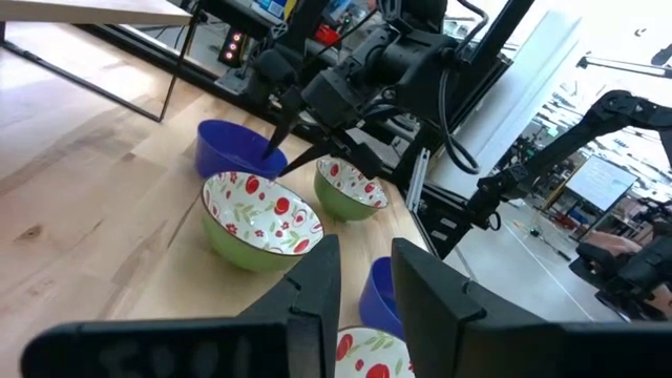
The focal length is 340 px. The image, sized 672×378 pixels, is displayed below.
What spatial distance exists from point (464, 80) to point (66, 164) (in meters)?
0.648

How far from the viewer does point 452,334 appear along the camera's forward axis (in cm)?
6.3

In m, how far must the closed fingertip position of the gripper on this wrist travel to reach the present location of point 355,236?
0.362

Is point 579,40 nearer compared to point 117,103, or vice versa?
point 117,103

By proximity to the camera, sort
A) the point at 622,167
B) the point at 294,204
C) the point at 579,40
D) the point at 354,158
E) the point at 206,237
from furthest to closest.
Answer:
the point at 622,167 → the point at 579,40 → the point at 354,158 → the point at 294,204 → the point at 206,237

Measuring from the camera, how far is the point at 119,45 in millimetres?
591

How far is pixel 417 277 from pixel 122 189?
1.051ft

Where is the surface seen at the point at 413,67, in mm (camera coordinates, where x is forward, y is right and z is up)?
(324, 71, 119)

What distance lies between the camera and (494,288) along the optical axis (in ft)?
8.317

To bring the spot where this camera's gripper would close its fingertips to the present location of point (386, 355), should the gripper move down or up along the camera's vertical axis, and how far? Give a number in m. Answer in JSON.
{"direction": "down", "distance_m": 0.101}

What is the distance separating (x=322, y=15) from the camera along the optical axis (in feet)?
1.999

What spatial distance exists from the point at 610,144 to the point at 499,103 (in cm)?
205.7

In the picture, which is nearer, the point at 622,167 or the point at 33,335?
the point at 33,335

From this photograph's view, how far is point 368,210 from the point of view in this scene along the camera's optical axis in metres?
0.462

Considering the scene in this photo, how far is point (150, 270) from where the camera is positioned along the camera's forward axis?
0.259m

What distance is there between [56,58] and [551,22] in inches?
127.98

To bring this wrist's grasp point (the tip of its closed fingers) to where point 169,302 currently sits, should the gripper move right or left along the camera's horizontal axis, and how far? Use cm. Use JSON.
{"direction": "left", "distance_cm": 13.3}

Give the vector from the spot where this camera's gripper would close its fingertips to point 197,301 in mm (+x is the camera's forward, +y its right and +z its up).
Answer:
(147, -117, -64)

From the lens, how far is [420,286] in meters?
0.079

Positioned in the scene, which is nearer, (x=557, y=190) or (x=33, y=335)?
(x=33, y=335)

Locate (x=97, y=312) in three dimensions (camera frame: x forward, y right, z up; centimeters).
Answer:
(21.2, -15.3, -7.5)

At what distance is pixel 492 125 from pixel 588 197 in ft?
6.690

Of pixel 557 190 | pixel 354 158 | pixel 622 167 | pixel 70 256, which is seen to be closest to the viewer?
pixel 70 256

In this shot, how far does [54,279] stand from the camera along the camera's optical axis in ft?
0.705

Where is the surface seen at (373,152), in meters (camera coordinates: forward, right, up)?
(0.389, 0.039, 0.046)

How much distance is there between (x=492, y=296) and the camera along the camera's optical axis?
6.9cm

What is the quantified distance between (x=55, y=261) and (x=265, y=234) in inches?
6.55
